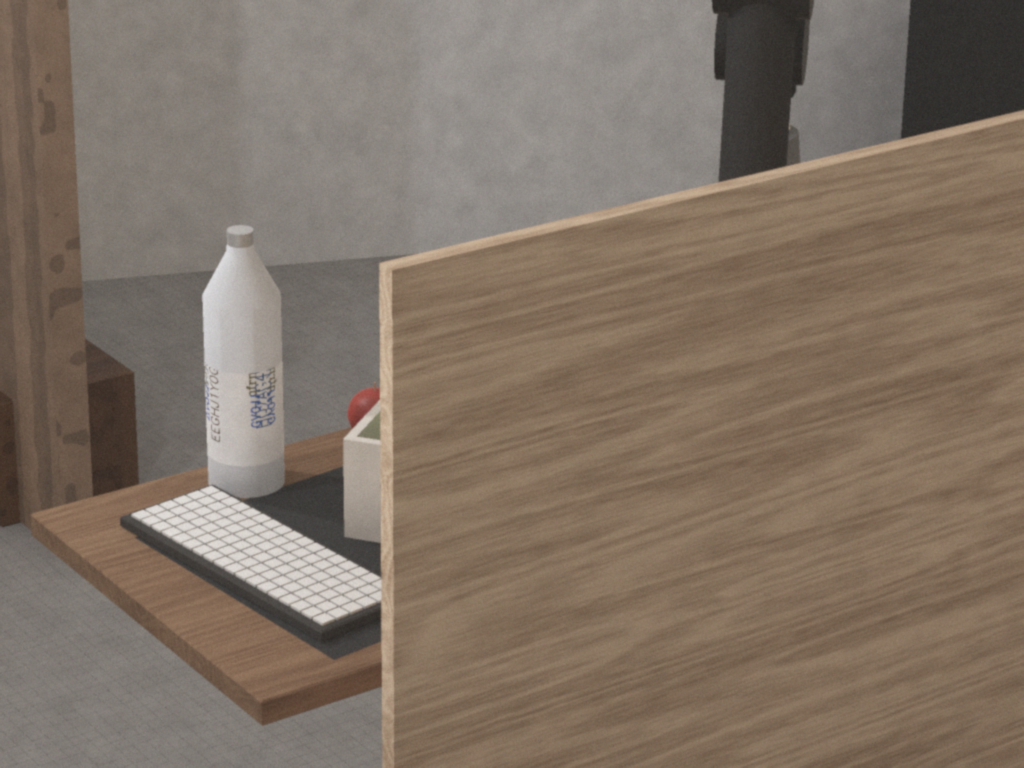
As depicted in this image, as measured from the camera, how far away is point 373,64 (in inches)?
244.26

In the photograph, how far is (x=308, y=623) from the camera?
3.033 m

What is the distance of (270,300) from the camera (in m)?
3.259

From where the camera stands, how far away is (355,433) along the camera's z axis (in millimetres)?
3214

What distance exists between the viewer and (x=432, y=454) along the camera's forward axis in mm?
2589

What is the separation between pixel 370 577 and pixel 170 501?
0.295 m

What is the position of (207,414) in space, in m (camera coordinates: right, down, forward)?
(-0.348, 0.035, 3.325)

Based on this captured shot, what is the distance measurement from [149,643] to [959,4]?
2396 millimetres

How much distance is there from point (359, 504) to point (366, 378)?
2553 millimetres

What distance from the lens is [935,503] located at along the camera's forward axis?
3008 millimetres

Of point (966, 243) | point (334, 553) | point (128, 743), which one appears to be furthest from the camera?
point (128, 743)

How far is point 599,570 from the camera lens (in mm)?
2758

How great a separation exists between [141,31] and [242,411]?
2.895m

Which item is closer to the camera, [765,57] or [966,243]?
[966,243]

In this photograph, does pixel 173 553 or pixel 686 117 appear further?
pixel 686 117

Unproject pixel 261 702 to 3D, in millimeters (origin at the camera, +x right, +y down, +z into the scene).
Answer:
(-251, 319, 2913)

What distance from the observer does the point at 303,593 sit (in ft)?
10.129
